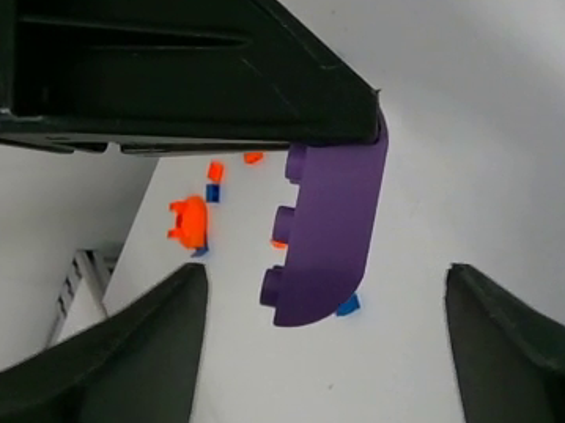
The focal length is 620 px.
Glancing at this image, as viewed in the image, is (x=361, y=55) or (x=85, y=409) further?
(x=361, y=55)

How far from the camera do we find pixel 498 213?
12.51 inches

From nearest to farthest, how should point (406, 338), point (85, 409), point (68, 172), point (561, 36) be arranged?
point (85, 409)
point (561, 36)
point (406, 338)
point (68, 172)

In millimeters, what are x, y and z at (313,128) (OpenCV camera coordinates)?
(7, -19, 141)

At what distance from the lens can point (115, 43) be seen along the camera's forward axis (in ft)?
0.474

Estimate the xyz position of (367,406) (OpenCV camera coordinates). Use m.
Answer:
(0.053, 0.120, 0.383)

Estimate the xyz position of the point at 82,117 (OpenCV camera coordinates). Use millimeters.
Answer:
(-44, -21, 140)

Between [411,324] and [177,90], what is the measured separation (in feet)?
0.838

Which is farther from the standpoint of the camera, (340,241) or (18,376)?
(340,241)

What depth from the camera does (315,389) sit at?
1.380 feet

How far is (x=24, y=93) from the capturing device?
0.136m

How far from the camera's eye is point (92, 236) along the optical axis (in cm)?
76.2

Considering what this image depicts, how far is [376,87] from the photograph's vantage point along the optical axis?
0.392 metres

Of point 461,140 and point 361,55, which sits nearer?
point 461,140

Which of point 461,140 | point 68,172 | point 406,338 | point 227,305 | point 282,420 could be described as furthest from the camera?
point 68,172

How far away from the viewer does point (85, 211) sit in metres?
0.735

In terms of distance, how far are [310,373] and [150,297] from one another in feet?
1.056

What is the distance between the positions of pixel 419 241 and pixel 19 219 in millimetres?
501

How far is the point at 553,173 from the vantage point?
0.294 meters

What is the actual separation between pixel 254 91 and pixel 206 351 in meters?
0.417

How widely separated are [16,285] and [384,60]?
560 mm

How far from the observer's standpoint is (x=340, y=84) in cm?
14.1
